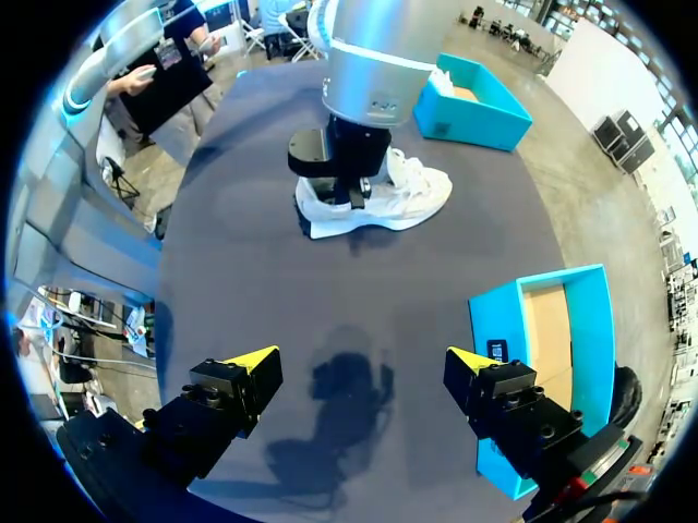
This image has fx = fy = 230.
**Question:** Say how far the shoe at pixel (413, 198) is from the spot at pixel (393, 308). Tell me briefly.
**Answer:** Around 18.8 centimetres.

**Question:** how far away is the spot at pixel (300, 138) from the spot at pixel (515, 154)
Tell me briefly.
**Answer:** Best guess: 64.3 centimetres.

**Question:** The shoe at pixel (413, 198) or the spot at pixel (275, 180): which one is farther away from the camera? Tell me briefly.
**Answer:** The spot at pixel (275, 180) lies farther out.

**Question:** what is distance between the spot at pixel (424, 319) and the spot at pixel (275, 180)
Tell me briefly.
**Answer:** 40.5 centimetres or so.

